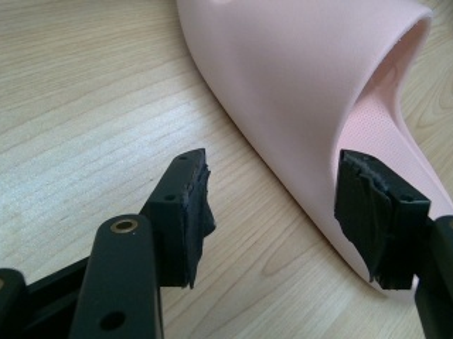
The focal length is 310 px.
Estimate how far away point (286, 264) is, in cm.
16.6
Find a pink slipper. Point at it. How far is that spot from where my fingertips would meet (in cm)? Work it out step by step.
Where the fingertips would meet: at (270, 187), depth ~ 11.2 cm
Pink slipper: at (303, 61), depth ~ 13.8 cm
Ahead = object depth - fingertip depth = 13.8 - 11.2 = 2.6 cm
Right of the fingertips ~ 1.8 cm
Down from the fingertips ~ -5.5 cm
Straight-line distance = sqrt(ahead**2 + right**2 + down**2) = sqrt(2.6**2 + 1.8**2 + (-5.5)**2) = 6.3 cm
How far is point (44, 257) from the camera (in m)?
0.123
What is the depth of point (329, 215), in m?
0.163
